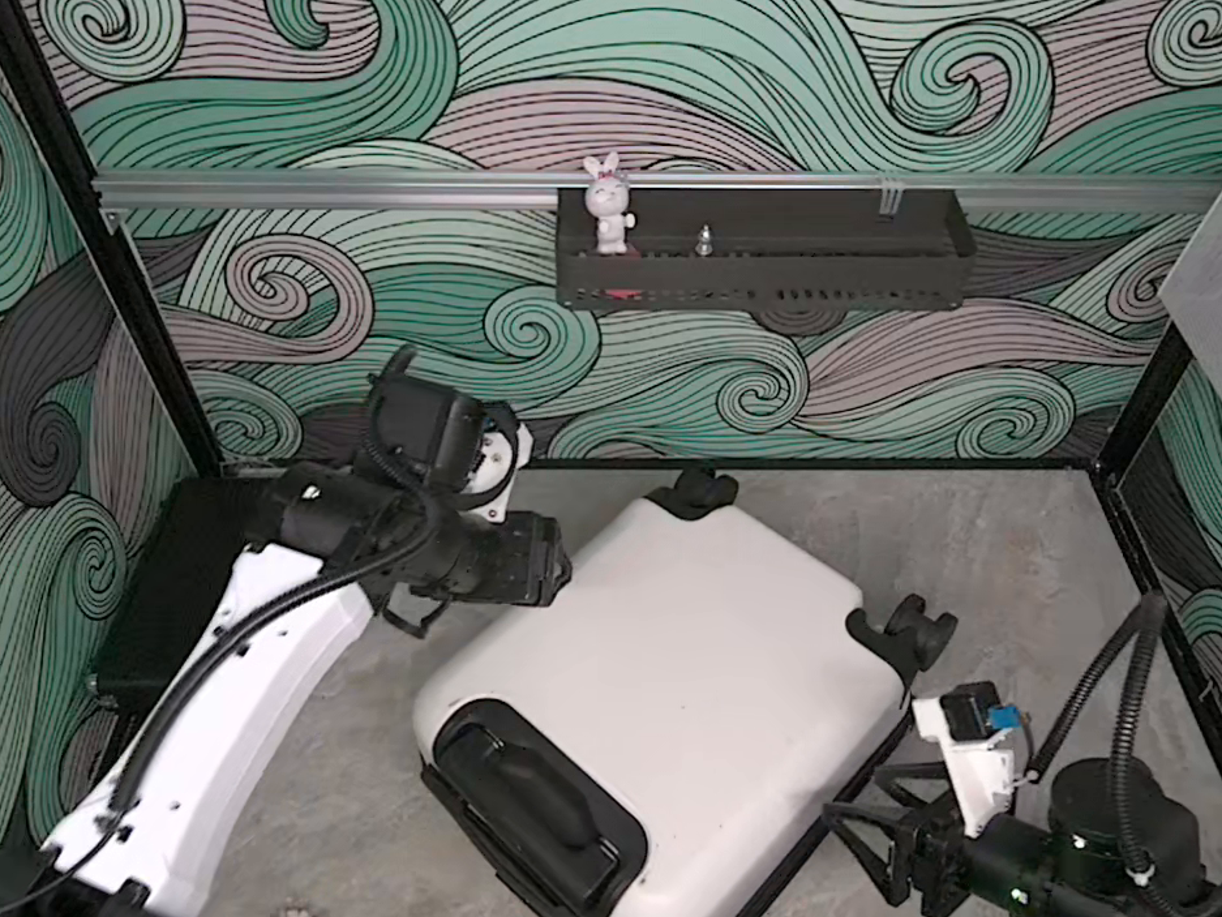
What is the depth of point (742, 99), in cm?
91.8
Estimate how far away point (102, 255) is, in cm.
101.0
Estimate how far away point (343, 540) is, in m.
0.498
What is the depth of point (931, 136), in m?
0.945
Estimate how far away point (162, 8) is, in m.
0.856
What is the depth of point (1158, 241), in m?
1.034
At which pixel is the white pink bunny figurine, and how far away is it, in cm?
(607, 192), 90.1 cm
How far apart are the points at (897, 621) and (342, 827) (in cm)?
56.2
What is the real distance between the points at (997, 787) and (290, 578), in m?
0.451
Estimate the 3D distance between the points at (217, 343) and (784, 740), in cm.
84.2
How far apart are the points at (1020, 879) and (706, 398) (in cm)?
75.1
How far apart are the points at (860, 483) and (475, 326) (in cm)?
52.7
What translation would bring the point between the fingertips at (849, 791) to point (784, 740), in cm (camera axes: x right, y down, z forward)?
-4.0, -2.8, 4.5
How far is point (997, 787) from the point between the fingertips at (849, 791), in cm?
11.7
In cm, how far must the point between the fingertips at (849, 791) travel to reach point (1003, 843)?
12.4
